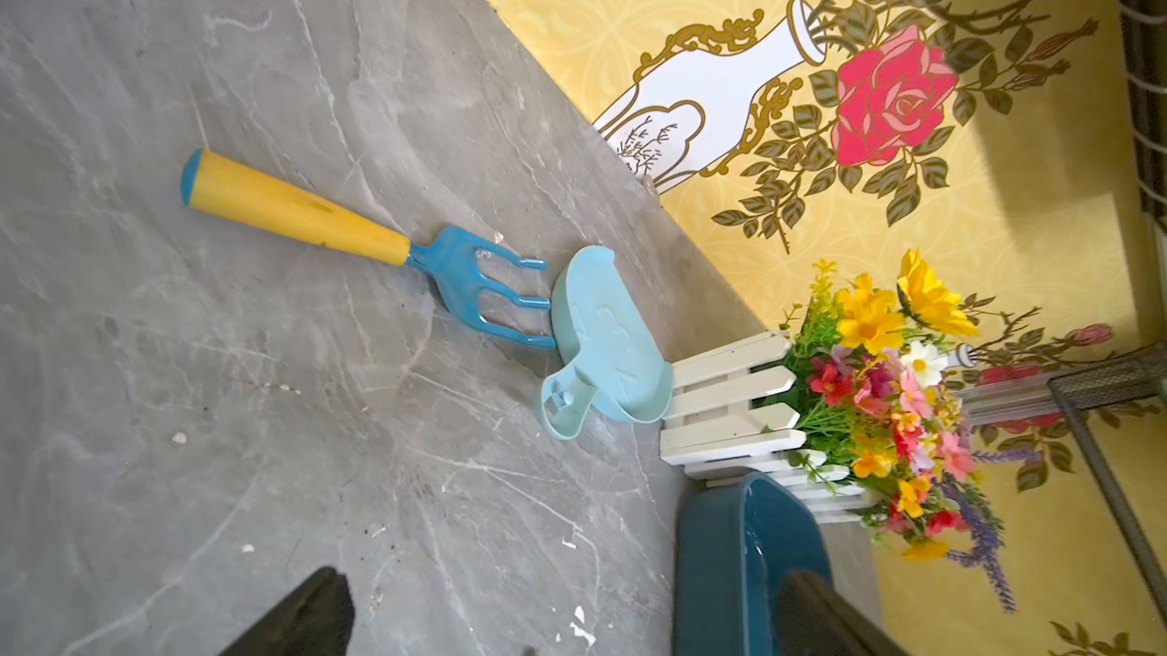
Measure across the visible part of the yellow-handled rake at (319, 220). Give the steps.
Actual span ≈ 21.8 cm
Opposite edges: (184, 167), (546, 310)
Span in the image = √((546 − 184)² + (310 − 167)²) = 389 px
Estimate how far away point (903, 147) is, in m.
0.48
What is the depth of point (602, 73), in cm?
48.7
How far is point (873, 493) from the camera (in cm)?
37.1
